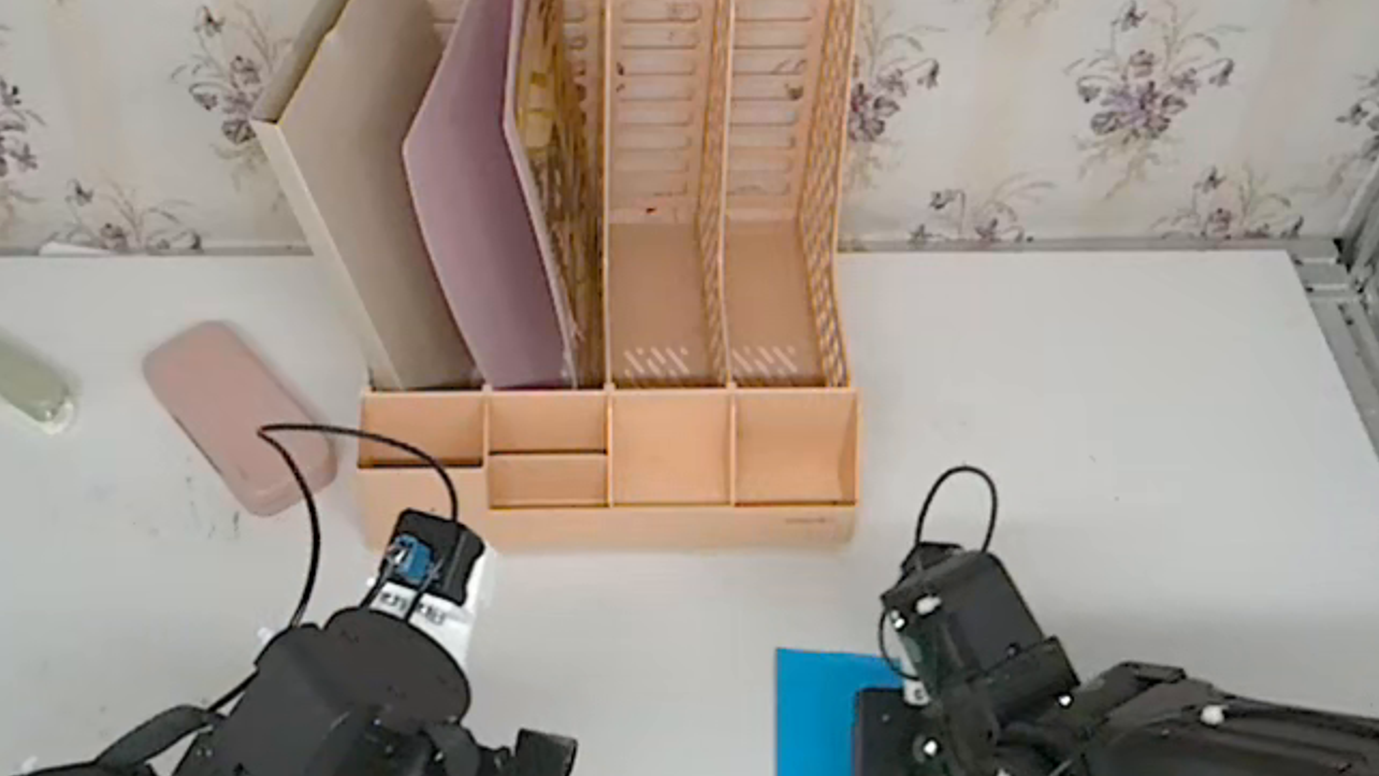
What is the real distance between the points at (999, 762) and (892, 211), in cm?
63.7
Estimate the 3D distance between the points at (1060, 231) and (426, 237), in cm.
58.5
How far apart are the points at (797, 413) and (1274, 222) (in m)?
0.513
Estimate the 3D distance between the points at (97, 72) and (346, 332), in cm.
31.9
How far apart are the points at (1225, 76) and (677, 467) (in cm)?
52.2
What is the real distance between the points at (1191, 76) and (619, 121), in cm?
42.8
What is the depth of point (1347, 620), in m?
1.022
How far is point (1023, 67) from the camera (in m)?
1.166
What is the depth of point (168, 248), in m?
1.262
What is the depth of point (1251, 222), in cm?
127.3
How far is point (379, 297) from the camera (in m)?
0.983
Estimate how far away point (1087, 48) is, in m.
1.150
